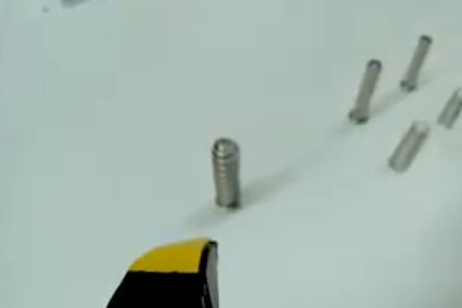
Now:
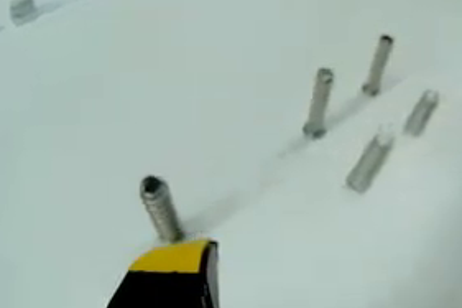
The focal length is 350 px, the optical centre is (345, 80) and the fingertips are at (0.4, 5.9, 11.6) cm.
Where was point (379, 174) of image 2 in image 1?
[415, 159]
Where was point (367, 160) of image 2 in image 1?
[406, 145]
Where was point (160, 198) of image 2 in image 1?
[230, 159]
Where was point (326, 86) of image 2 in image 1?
[375, 75]
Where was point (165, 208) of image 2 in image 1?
[231, 170]
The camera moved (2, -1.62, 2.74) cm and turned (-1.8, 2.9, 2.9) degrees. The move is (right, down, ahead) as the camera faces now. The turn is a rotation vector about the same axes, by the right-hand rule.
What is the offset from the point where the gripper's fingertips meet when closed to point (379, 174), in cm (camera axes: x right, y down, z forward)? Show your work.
Match in image 1: (415, 159)
Lens distortion: small
With the camera's turn undone = (415, 159) rotated by (1.8, -2.9, -2.9) degrees = (400, 144)
Shift in y = 144 − 174 = -30 px
Pixels from centre = 144 − 80 = 64 px
Depth = (focal length × move down − pixels from centre × move ahead) ÷ shift = (350 × (-1.62) − 64 × 2.74) ÷ (-30) = (-567 − 175.36) ÷ (-30) = -742.36 ÷ (-30) = 24.7 cm
Right of the camera ≈ 2.5 cm
Down from the camera ≈ 6.8 cm
From the fingertips = (right, down, depth) − fingertips = (2.5, 6.8, 24.7) − (0.4, 5.9, 11.6) = (2.1, 0.9, 13.1) cm
Is that point where the fingertips would close? no
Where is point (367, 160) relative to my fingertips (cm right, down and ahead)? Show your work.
Match in image 1: (406, 145)
Lens distortion: small
With the camera's turn undone = (406, 145) rotated by (1.8, -2.9, -2.9) degrees = (391, 131)
Shift in y = 131 − 160 = -29 px
Pixels from centre = 131 − 80 = 51 px
Depth = (focal length × move down − pixels from centre × move ahead) ÷ shift = (350 × (-1.62) − 51 × 2.74) ÷ (-29) = (-567 − 139.74) ÷ (-29) = -706.74 ÷ (-29) = 24.4 cm
Right of the camera = (x − centre x) × depth ÷ focal length = (367 − 345) × 24.4 ÷ 350 = 1.5 cm
Down from the camera = (y − centre y) × depth ÷ focal length = (160 − 80) × 24.4 ÷ 350 = 5.6 cm
From the fingertips = (right, down, depth) − fingertips = (1.5, 5.6, 24.4) − (0.4, 5.9, 11.6) = (1.1, -0.3, 12.8) cm
Is that point where the fingertips would close? no
